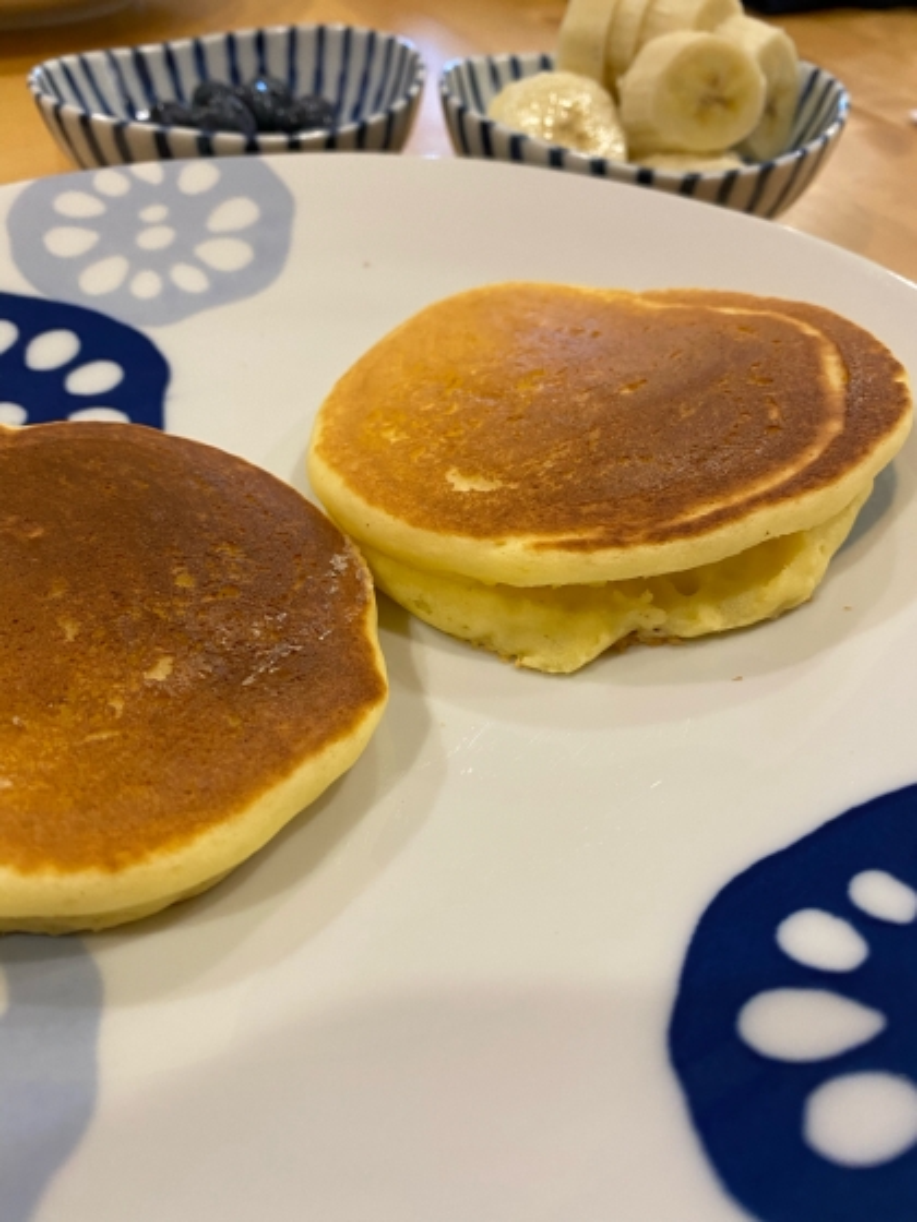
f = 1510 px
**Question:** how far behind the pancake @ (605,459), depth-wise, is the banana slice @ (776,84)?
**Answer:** 120 millimetres

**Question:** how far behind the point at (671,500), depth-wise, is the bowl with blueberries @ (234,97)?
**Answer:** 116 millimetres

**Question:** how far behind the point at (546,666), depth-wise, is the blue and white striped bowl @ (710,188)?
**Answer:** 90 millimetres

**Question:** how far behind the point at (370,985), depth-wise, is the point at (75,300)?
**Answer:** 79 millimetres

